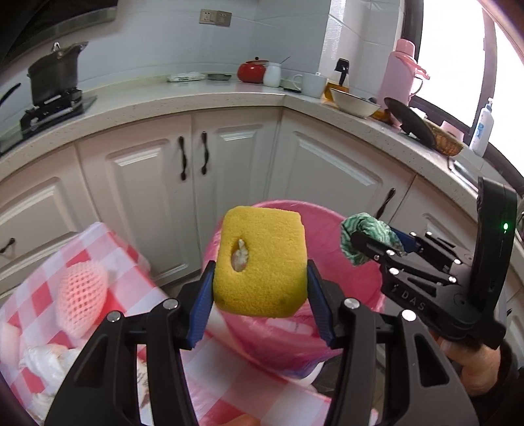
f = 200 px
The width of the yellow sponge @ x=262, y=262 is 5.2 cm.
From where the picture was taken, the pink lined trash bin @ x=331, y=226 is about 33.7 cm away.
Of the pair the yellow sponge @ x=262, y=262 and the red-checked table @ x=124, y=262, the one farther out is the red-checked table.
